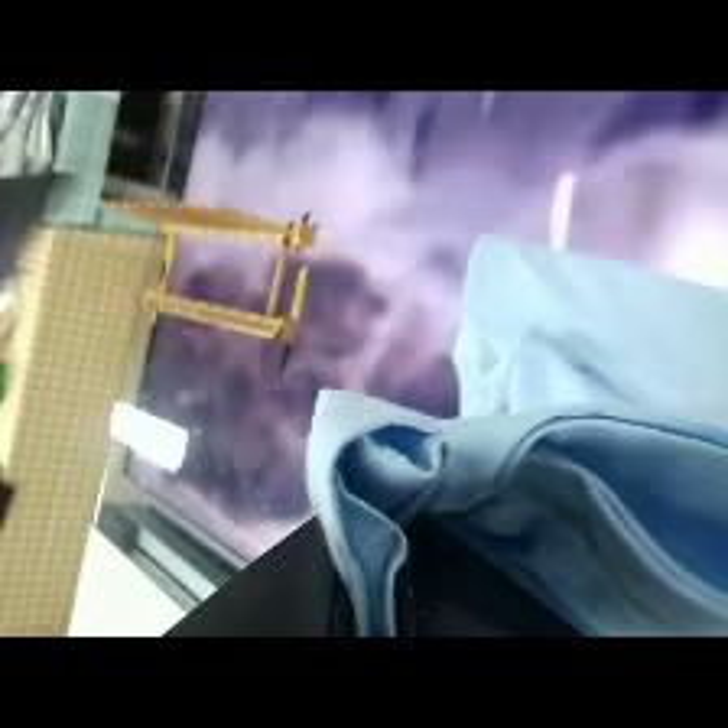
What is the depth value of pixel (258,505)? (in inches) Roughly 30.2 in.
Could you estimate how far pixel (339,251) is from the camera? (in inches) Roughly 28.2 in.
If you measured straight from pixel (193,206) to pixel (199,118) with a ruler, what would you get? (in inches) Roughly 4.9 in.
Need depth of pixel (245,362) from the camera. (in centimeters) Roughly 82.1 cm.
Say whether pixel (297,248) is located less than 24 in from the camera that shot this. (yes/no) No.
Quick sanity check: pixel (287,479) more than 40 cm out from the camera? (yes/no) Yes.
